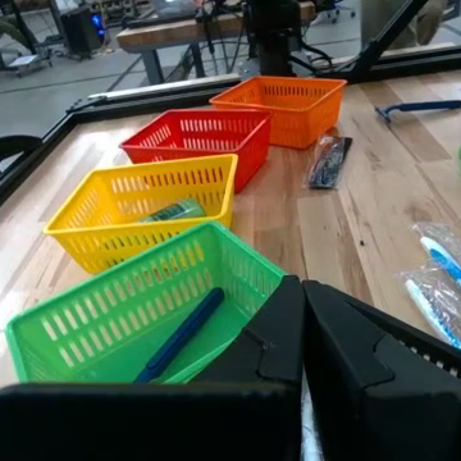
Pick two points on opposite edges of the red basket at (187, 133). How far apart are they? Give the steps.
Real span ≈ 18.4 cm
Edges: (126, 151), (266, 151)
Apparent span = 266 − 126 = 140 px
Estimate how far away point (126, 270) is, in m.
0.316
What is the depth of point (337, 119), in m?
0.652
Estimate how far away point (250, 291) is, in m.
0.319
